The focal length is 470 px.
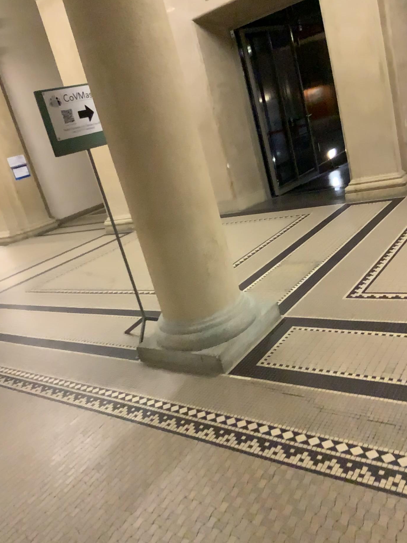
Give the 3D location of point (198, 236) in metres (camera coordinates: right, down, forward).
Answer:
(-0.03, -0.21, 2.78)

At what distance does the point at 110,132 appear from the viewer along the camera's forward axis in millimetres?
2641

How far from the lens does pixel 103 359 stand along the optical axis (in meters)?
3.39

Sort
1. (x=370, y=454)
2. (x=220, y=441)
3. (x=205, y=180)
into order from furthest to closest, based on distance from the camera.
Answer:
(x=205, y=180)
(x=220, y=441)
(x=370, y=454)

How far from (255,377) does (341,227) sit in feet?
9.15

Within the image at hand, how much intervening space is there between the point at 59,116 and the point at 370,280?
7.94 feet

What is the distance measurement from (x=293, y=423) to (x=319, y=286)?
1.58 meters

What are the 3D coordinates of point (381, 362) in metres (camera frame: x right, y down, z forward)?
(0.91, 0.46, 2.41)

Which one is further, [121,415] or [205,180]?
[205,180]

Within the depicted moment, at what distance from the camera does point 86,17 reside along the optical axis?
7.80ft

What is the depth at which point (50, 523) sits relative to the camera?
1967 millimetres

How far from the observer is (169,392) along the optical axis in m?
2.69

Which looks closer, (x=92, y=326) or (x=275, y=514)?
(x=275, y=514)

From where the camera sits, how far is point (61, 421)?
8.94 ft

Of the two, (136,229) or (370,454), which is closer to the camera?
(370,454)

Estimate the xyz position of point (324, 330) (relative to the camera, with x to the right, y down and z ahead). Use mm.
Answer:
(739, 364, 2887)

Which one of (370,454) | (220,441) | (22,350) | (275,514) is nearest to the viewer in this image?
(275,514)

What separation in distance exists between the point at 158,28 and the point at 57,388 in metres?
2.28

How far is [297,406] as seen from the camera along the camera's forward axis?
7.43 feet

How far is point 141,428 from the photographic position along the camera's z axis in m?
2.45

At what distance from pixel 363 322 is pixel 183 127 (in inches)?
61.7

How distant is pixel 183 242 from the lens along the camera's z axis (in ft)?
9.04

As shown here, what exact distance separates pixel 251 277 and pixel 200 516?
2.55m
